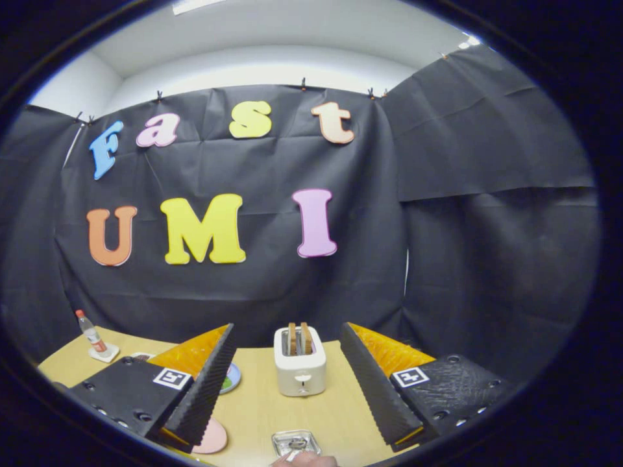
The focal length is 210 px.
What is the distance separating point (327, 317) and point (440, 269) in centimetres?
54.0

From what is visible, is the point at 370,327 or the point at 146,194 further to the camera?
the point at 370,327

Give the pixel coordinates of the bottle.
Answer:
(90, 335)

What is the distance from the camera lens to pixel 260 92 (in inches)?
32.38

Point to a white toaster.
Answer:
(300, 366)

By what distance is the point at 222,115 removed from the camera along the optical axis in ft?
2.55

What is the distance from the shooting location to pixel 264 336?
0.78 m

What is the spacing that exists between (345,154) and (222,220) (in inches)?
24.65

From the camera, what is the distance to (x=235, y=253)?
0.78m

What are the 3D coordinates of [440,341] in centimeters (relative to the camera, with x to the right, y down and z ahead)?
(56.3, 51.4, 63.8)

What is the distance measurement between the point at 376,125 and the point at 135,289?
1459 millimetres

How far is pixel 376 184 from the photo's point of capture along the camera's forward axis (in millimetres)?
887

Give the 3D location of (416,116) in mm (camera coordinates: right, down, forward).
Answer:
(474, -584, 680)

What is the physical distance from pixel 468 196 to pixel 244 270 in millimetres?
903

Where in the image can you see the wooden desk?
[263, 408]

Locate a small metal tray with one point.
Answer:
[296, 443]

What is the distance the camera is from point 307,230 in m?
0.84

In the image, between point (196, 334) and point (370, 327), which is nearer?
point (196, 334)

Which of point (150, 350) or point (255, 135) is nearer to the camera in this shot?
point (150, 350)

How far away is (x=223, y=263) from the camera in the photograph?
767 mm

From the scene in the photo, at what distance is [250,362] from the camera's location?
0.56 m
